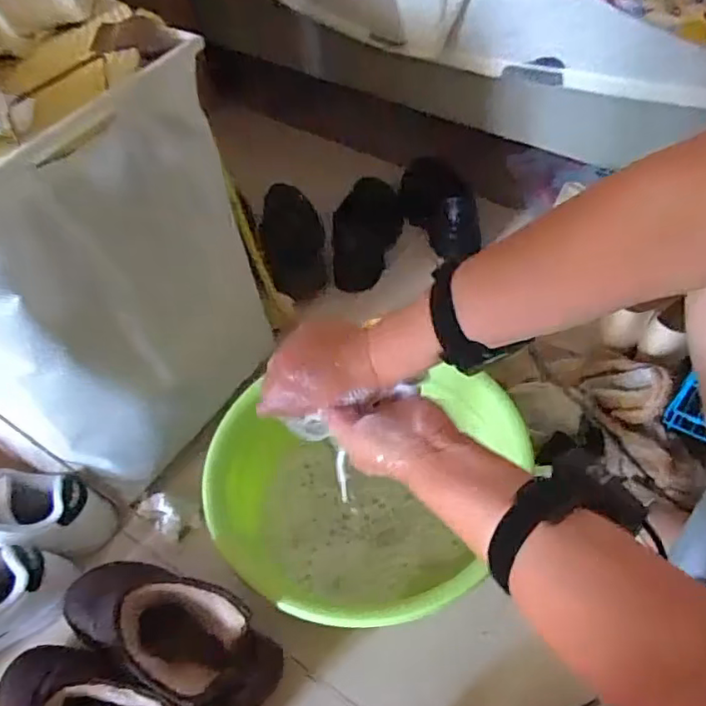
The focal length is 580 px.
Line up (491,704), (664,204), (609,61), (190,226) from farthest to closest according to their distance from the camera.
1. (609,61)
2. (190,226)
3. (491,704)
4. (664,204)

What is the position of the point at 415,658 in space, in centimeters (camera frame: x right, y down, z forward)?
(7.2, 35.1, 60.6)

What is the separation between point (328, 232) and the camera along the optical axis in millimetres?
1074

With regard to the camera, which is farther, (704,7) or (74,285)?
(704,7)

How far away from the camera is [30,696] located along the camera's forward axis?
1.838 feet

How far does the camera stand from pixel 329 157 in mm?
1404

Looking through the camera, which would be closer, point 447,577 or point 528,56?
point 447,577

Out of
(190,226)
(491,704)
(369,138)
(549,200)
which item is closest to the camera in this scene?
(491,704)

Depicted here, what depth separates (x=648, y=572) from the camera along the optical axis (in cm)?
28.8

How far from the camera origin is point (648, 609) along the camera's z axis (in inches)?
10.08

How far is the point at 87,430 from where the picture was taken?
0.693m

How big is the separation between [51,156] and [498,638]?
2.107 feet

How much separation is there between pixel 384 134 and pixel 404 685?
42.24 inches

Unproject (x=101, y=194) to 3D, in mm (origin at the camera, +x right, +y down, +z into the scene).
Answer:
(-233, -141, 618)

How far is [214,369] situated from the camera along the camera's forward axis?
781mm

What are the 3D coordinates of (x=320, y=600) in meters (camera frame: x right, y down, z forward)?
(-0.035, 0.284, 0.623)

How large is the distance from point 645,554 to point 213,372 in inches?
23.40

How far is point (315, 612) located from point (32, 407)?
38.3cm

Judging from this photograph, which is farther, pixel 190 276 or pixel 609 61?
pixel 609 61

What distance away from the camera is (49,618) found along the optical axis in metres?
0.695

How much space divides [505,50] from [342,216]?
1.187 ft

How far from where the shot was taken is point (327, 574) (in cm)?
64.4

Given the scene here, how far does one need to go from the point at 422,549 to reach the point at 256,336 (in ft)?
1.270
